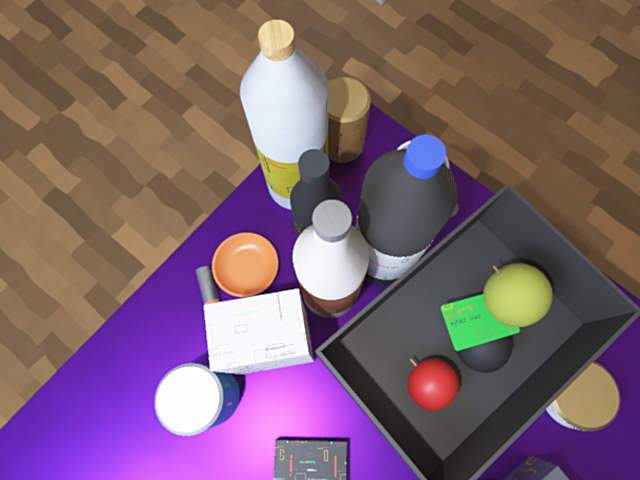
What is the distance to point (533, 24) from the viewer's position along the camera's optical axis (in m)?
1.54

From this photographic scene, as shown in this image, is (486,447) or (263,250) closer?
(486,447)

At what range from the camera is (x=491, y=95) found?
1.47 m

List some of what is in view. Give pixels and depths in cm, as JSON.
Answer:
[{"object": "bowl", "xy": [245, 264], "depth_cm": 66.7}]

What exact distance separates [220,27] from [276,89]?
127.7 centimetres

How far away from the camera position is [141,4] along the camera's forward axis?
158.9cm

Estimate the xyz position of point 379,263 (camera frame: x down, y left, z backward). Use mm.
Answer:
(27, -68, -551)

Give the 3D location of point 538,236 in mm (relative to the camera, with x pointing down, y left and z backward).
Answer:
(-4, -266, -586)

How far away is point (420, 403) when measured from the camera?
22.45 inches

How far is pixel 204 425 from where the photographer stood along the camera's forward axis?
508 millimetres

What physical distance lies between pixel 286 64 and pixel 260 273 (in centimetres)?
31.6

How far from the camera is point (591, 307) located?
59.5 cm

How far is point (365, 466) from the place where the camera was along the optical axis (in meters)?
0.59

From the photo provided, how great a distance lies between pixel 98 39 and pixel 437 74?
108.9cm

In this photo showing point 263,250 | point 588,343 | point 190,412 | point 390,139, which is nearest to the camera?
point 190,412

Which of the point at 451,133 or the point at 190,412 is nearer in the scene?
the point at 190,412

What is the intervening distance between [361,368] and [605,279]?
1.000 feet

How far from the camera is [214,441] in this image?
0.61 metres
